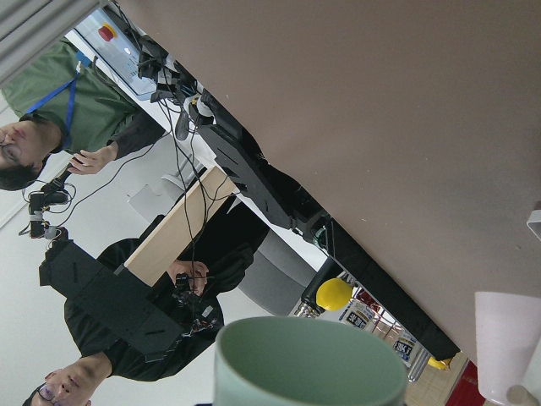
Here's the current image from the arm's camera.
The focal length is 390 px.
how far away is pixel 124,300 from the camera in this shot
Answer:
109.5 cm
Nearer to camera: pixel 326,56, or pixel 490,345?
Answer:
pixel 490,345
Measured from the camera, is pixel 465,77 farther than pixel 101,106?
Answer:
no
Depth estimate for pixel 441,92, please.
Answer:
32.2 cm
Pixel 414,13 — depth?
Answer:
28.1 cm
